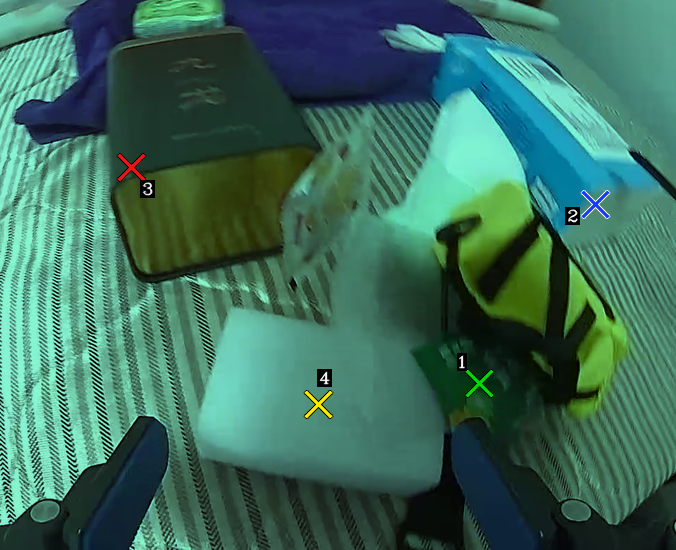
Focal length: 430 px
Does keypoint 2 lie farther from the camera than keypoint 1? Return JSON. {"answer": true}
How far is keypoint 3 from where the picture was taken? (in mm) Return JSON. {"answer_mm": 130}
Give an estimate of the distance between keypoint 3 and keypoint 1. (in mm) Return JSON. {"answer_mm": 143}
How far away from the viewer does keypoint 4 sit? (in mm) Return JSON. {"answer_mm": 127}
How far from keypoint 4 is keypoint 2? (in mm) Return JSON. {"answer_mm": 184}
